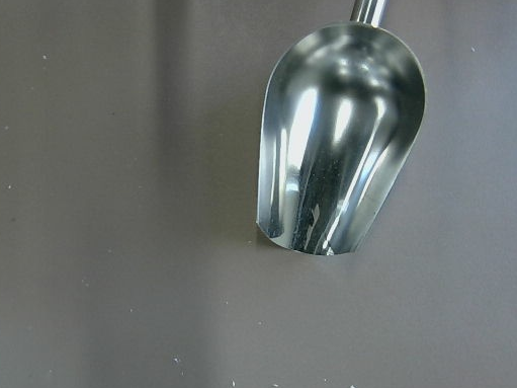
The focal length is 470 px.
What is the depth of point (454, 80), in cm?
32.2
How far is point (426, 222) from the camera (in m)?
0.32
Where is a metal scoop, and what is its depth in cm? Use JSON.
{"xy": [339, 156], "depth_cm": 30.2}
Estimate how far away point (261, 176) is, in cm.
30.0
